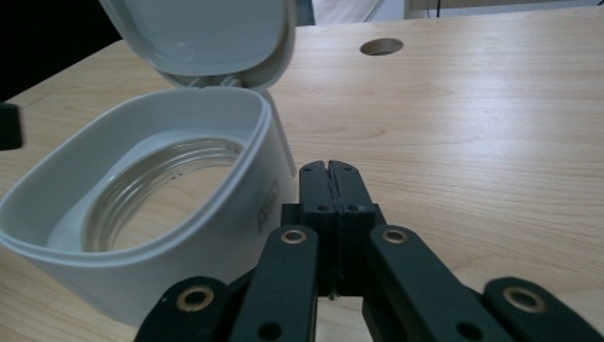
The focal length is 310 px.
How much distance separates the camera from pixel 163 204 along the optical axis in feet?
0.76

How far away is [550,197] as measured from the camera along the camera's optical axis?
6.82 inches

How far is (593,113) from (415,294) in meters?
0.25

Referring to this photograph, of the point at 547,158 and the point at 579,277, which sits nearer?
the point at 579,277

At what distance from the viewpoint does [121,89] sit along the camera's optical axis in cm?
42.3

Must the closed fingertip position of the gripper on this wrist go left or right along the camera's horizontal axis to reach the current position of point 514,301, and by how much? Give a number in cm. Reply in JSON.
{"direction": "right", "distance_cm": 3.0}

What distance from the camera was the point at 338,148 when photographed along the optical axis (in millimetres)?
239

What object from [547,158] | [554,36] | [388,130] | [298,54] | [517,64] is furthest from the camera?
[298,54]

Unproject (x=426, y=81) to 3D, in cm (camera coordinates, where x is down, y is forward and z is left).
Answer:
(-8.3, 28.8, -11.7)

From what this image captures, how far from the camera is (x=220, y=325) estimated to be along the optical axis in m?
0.05

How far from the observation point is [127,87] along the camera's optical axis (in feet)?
1.39

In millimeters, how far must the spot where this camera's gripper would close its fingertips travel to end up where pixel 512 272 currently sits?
107

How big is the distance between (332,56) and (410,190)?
230 millimetres

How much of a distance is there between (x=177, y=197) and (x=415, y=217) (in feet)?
0.55

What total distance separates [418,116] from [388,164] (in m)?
0.06

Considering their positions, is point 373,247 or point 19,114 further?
point 19,114

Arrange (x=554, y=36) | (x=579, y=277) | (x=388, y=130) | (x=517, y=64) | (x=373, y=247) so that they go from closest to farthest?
1. (x=373, y=247)
2. (x=579, y=277)
3. (x=388, y=130)
4. (x=517, y=64)
5. (x=554, y=36)

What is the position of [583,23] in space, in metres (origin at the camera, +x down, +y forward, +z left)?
(-0.149, 0.313, -0.286)

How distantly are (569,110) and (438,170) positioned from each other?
0.374ft

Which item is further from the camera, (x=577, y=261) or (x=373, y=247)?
(x=577, y=261)

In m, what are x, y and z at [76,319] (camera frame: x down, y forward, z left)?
(0.084, 0.173, 0.127)

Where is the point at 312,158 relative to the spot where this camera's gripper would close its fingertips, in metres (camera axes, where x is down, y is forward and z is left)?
(-0.015, 0.124, 0.000)

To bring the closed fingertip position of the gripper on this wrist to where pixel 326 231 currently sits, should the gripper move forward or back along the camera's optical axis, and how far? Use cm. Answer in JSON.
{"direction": "back", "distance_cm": 3.1}

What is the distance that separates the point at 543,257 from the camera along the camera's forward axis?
15.0 cm

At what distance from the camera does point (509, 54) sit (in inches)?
11.60

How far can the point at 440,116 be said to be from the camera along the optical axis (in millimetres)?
245

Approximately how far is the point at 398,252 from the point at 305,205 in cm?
2.8
